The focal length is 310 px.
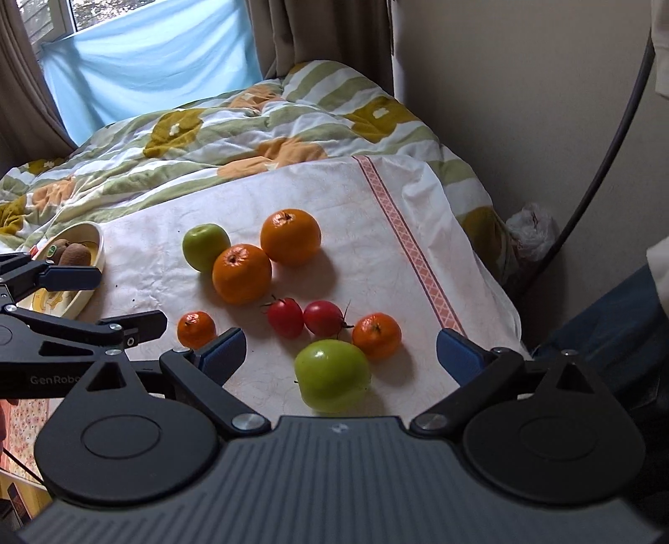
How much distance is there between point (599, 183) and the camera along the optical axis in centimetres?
33.9

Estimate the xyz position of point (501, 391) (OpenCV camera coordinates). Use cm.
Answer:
(4.2, 3.5, 6.7)

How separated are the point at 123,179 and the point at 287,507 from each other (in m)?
1.022

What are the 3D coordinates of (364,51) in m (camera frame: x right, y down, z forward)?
(0.120, -0.943, 1.204)

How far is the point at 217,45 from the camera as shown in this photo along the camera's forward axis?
1167 millimetres

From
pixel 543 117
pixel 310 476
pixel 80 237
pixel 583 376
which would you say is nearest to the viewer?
pixel 310 476

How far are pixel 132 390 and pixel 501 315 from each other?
232 millimetres

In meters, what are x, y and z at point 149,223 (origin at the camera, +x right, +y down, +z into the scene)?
(-0.271, -0.049, 0.388)

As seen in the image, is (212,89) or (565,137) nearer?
(565,137)

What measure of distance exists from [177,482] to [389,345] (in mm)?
211

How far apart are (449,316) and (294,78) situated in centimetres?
114.5

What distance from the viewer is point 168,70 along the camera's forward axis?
116.5 centimetres

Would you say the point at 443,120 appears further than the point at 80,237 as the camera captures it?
Yes

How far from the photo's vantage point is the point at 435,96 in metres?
1.037

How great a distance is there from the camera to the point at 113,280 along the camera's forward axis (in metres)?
0.323

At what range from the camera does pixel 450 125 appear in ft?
3.290

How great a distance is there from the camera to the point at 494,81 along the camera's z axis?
0.696 m

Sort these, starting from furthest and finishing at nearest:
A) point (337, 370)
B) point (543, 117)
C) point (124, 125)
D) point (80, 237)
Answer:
point (124, 125) > point (543, 117) > point (80, 237) > point (337, 370)

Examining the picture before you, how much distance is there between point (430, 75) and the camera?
1004 millimetres

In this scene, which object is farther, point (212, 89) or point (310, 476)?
point (212, 89)

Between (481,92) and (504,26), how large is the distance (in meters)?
0.241

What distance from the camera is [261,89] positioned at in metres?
1.104

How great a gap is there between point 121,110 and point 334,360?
67.84 inches
